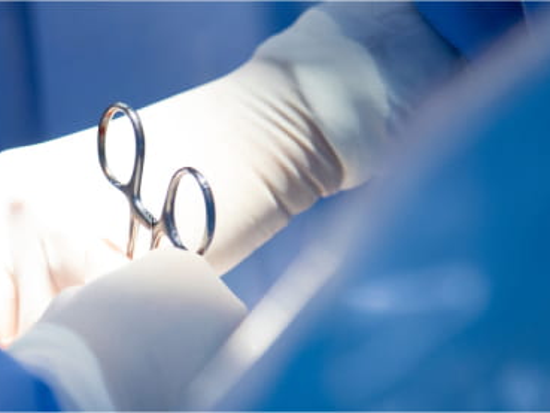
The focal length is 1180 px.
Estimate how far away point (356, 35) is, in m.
0.568
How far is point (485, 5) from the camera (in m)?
0.510
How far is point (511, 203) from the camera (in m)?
0.283
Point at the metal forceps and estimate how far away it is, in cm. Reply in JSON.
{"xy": [136, 190], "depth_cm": 44.1}
